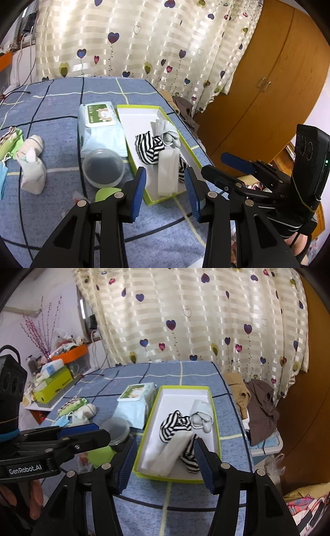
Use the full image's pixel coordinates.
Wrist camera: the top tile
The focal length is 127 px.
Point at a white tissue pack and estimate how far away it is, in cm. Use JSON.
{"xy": [168, 173], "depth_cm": 24.5}
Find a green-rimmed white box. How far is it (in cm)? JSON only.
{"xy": [142, 107], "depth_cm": 39.4}
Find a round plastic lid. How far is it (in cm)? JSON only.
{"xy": [103, 167], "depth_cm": 18.1}
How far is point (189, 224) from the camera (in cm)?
21.0
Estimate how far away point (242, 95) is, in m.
0.803
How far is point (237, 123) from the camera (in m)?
0.876
